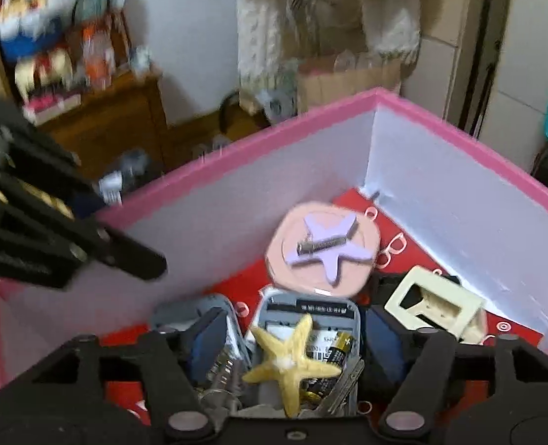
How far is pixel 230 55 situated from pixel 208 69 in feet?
0.37

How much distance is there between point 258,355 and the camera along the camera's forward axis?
0.678ft

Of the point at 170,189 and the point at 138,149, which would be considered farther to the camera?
the point at 138,149

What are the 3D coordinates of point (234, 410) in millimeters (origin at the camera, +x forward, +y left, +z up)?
(181, 23, -102)

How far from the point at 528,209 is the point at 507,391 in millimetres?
178

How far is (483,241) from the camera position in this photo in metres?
0.23

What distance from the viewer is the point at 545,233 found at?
0.18 metres

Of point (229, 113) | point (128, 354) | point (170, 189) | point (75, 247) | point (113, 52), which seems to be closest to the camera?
point (128, 354)

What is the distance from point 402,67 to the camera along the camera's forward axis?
3.664ft

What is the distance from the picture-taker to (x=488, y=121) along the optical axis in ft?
2.91

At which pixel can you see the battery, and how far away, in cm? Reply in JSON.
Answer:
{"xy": [335, 347], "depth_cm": 19.9}

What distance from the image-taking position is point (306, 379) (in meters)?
0.18

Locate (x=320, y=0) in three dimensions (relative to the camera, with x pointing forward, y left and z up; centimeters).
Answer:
(118.7, -16.1, 83.2)

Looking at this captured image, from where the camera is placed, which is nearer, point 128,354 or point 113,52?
point 128,354

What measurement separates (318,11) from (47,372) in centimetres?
144.7

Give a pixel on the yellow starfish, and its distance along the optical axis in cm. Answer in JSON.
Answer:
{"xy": [288, 364], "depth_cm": 18.9}

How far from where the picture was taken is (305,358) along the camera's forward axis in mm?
189

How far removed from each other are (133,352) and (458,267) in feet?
0.81

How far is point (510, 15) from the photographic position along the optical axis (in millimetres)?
660
